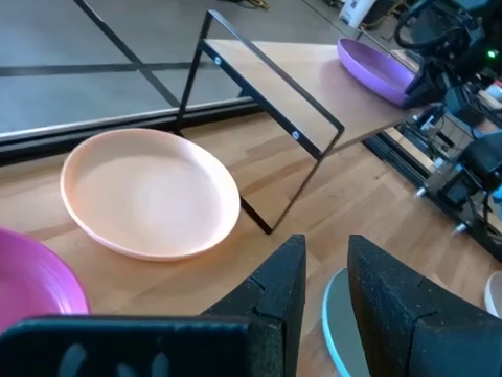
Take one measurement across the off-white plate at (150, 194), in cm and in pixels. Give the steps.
Actual size ≈ 18.5 cm
Edge pixels: (65, 161), (232, 228)
Size in the image = √((232 − 65)² + (228 − 161)²) = 180 px
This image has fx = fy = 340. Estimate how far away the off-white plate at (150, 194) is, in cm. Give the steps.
Distance from the camera = focal length × actual size / size in the image = 340 × 18.5 / 180 = 34.9 cm
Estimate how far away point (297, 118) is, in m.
0.362
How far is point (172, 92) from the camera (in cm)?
209.5
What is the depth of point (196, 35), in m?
2.808
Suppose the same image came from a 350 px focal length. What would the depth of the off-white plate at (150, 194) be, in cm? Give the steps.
Distance from the camera = focal length × actual size / size in the image = 350 × 18.5 / 180 = 36.0 cm
